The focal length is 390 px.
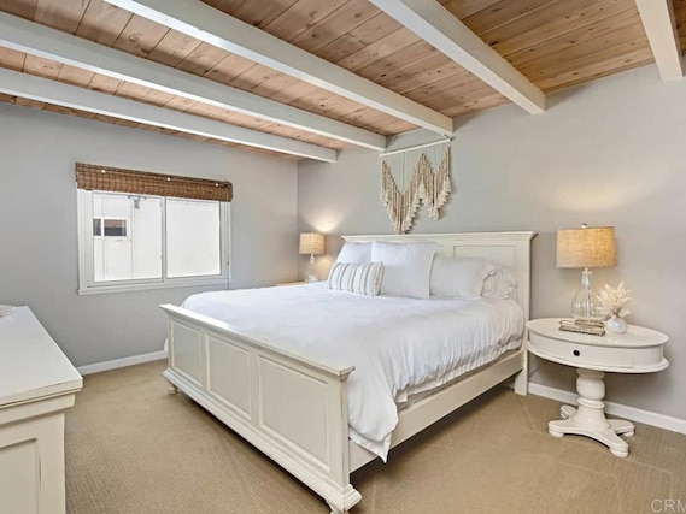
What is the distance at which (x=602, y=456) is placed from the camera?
2208mm

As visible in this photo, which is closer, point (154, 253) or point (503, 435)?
point (503, 435)

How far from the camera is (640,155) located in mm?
2672

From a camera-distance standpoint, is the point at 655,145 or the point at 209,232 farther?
the point at 209,232

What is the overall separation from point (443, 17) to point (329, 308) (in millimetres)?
1755

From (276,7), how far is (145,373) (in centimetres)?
323

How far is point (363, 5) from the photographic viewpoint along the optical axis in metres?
1.89

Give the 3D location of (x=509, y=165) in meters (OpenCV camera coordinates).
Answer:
(1.38, -0.76, 3.28)

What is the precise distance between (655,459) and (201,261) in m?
4.17

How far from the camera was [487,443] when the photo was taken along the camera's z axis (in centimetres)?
234

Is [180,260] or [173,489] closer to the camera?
[173,489]

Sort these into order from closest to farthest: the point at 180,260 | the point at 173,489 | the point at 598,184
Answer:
1. the point at 173,489
2. the point at 598,184
3. the point at 180,260

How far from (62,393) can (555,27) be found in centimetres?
271

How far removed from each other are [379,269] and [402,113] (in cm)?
127

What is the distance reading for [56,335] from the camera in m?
3.38

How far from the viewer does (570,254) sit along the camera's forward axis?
2.54 m

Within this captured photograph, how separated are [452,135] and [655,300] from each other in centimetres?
202

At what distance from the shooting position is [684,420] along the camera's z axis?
8.33 feet

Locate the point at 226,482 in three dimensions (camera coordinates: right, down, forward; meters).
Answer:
(-0.60, 1.14, 1.94)

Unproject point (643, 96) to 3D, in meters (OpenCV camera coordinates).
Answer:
(2.00, -1.07, 2.66)

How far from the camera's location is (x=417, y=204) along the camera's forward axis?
3892mm

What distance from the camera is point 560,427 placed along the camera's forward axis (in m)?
2.44

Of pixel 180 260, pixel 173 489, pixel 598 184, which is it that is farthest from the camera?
pixel 180 260
